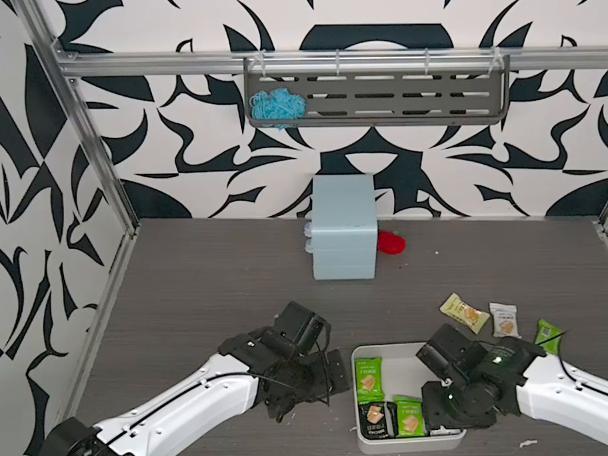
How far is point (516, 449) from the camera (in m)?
0.880
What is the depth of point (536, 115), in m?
1.047
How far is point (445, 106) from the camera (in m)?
0.953
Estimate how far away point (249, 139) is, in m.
1.092
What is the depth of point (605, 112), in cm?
105.1
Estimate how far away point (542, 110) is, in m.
1.045
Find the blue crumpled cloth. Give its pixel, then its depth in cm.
(279, 107), 92.5 cm
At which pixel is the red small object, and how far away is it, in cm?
(389, 243), 117.5 cm
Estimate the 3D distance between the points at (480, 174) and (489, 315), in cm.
33.9
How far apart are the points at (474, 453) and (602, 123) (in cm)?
73.1
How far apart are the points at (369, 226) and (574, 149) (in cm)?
51.4
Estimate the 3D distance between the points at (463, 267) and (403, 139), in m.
0.316
